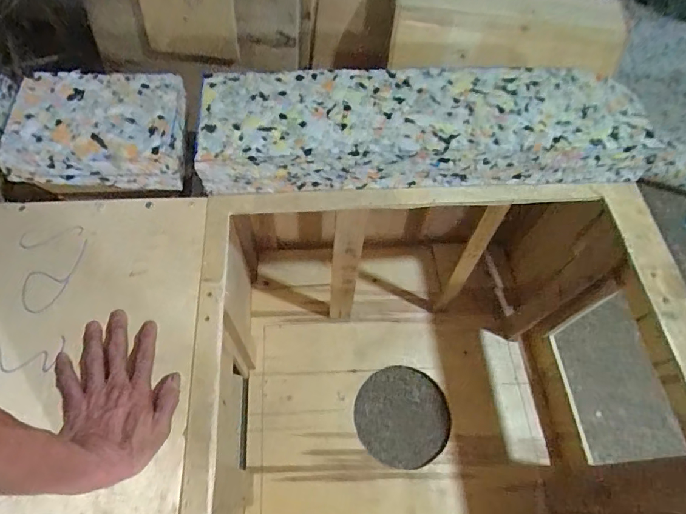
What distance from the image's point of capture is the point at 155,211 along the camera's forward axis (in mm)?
605

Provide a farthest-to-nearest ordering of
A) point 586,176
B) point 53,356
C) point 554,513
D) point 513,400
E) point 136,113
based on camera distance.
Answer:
point 513,400
point 554,513
point 586,176
point 136,113
point 53,356

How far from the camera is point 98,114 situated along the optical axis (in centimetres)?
58.9

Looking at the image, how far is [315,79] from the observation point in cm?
64.2

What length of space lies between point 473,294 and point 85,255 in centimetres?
86.0

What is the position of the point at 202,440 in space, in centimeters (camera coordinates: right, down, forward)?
(-15.1, 19.7, 46.5)

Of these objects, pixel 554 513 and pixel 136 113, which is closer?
pixel 136 113

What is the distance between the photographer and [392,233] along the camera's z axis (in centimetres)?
106.3

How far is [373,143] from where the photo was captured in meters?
0.588

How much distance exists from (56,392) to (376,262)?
76.1 centimetres

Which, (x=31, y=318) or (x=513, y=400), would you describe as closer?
(x=31, y=318)

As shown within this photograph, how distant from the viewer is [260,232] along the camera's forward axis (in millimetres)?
991

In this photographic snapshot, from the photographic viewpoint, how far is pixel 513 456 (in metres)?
0.903

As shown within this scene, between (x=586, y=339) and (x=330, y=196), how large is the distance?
853mm

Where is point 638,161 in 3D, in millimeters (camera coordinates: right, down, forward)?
(441, -143, 647)

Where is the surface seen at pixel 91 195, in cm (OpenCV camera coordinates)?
(-36.5, -8.9, 62.9)

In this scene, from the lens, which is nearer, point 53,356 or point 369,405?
point 53,356

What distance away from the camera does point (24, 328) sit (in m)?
0.516

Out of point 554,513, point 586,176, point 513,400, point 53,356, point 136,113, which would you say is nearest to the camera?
point 53,356

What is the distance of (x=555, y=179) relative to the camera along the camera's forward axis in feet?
2.168

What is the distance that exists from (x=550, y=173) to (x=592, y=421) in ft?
2.002

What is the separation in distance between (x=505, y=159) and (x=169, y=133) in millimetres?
468

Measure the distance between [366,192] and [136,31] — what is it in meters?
0.789
